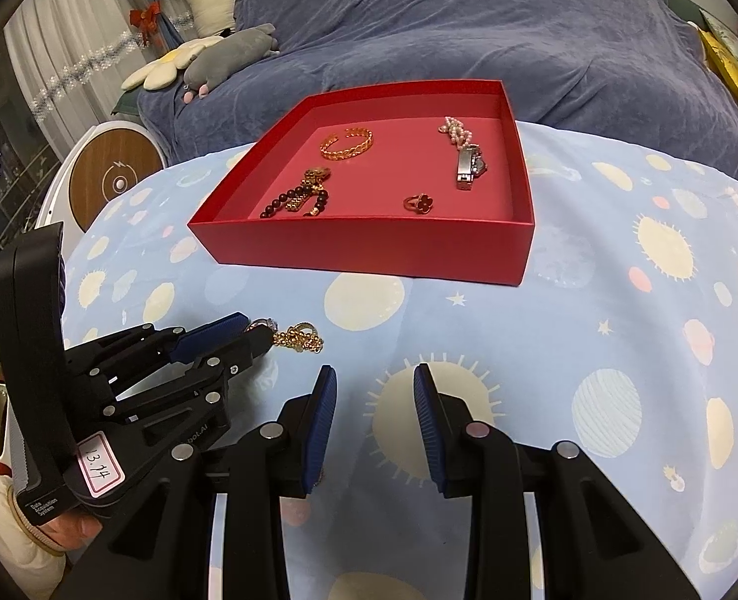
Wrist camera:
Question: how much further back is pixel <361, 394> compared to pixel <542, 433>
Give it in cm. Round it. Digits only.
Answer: 3

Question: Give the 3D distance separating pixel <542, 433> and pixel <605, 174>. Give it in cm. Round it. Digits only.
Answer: 24

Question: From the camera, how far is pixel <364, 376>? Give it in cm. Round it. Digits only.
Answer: 16

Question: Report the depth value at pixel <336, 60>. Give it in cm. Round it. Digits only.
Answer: 67

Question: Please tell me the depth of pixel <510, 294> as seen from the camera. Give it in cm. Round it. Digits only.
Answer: 17

